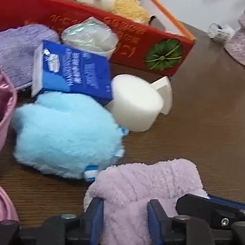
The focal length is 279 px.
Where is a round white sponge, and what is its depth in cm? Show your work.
Location: (136, 104)
Endpoints: (112, 91), (157, 117)
Size in pixels = √((157 - 112)² + (117 - 91)²) = 52 px
True size ≈ 5.2 cm
Distance from the camera = focal length × true size / size in pixels = 279 × 5.2 / 52 = 27.9 cm
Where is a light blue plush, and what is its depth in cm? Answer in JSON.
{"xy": [64, 137], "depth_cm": 18.9}
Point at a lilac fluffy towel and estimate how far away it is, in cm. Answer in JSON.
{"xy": [150, 179], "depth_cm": 16.1}
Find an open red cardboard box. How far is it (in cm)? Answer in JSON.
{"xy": [61, 14], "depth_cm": 29.2}
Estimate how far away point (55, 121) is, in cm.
19.5
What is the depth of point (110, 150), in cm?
20.2
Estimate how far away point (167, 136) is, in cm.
30.2
